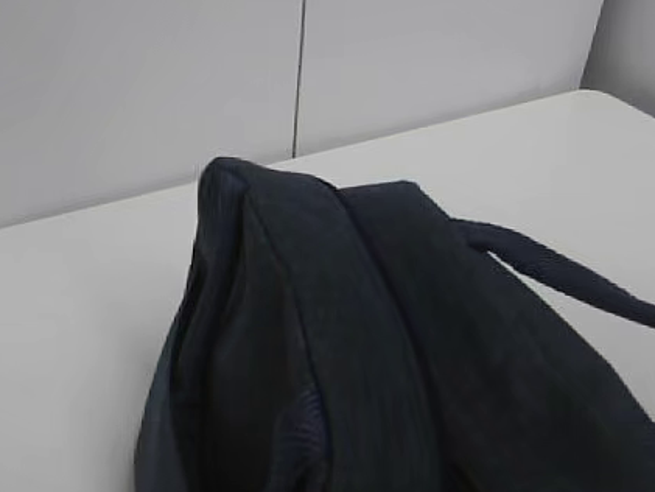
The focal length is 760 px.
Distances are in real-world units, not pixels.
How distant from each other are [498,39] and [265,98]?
0.261 metres

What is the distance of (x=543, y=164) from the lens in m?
0.688

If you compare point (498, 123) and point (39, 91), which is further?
point (498, 123)

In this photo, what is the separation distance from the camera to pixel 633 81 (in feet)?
2.736

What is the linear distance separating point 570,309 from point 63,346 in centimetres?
33.6

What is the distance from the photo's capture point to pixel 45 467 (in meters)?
0.414

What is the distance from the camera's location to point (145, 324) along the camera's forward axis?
50.0 cm

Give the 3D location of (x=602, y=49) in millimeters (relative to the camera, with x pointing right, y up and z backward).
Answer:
(310, 222, -853)

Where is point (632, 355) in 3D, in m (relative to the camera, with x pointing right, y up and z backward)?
(0.199, -0.071, -0.502)

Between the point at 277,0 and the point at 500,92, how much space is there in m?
0.301

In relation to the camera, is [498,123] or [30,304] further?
[498,123]

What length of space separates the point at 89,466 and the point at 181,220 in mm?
221

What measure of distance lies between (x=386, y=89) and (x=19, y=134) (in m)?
0.325

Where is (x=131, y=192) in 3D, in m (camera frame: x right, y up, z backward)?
(-0.159, 0.044, -0.623)

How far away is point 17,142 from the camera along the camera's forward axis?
550 millimetres

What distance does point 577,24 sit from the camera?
31.76 inches

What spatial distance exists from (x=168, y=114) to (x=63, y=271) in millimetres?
150

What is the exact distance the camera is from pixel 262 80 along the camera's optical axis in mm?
632

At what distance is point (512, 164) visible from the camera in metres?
0.685

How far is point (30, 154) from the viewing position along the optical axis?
560 millimetres

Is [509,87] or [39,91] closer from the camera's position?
[39,91]
